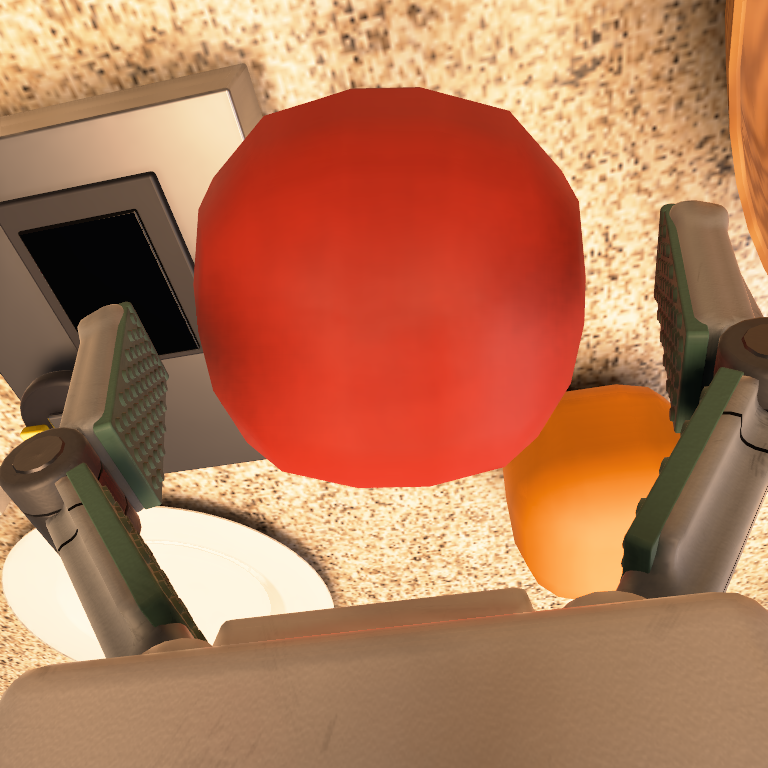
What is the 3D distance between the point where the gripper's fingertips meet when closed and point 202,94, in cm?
20.3

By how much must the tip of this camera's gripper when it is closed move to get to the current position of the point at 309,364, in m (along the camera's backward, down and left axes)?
(0.012, 0.016, 0.019)

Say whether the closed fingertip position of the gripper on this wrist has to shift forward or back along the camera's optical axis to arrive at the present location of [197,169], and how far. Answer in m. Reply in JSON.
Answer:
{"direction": "forward", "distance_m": 0.164}

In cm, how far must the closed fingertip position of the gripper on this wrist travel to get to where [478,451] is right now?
4.5

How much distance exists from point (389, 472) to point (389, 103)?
0.093 m

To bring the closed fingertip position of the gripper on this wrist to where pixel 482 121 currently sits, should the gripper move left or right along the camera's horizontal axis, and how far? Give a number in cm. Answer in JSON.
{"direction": "right", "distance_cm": 2.2}

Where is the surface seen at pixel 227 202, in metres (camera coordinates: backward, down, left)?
(-0.151, -0.043, 0.037)

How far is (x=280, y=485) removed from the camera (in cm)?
54.2

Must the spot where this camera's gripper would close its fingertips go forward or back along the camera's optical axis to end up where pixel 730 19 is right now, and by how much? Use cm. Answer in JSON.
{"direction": "forward", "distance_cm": 6.5}

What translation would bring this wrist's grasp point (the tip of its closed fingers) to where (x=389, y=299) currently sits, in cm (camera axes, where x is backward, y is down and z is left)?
(2.1, 0.2, 0.1)

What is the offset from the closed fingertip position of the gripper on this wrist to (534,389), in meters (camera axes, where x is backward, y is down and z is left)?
(-0.001, 0.021, -0.035)

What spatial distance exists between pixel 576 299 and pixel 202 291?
0.298ft

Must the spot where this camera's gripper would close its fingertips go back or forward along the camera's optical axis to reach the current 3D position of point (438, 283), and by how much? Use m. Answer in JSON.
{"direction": "back", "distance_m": 0.022}

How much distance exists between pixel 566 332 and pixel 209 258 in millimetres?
87

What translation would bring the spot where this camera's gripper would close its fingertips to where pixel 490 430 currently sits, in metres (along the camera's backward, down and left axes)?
(-0.003, 0.032, -0.025)

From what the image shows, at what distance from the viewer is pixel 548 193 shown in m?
0.151

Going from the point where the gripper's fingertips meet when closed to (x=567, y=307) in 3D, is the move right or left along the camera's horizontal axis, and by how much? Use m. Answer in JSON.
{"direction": "right", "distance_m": 0.042}

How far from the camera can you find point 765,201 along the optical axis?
0.950 feet

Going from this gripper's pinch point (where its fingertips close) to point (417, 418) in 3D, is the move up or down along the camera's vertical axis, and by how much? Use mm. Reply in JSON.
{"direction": "down", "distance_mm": 28}

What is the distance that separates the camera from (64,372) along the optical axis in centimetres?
37.7
